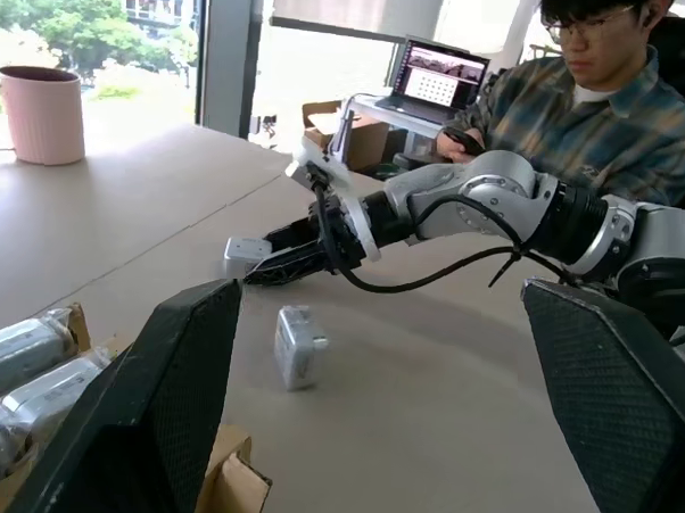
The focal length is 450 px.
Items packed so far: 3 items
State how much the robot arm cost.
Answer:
Can't tell from the photo
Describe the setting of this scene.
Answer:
It is a bright indoor workspace with a large table next to windows.
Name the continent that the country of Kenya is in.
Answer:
Africa
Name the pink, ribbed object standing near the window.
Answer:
A cup or small pot
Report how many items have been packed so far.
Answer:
3 items
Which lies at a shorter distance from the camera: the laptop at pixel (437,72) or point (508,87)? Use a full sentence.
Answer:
From the camera's viewpoint, the closer of the laptop at pixel (437,72) and point (508,87) is point (508,87).
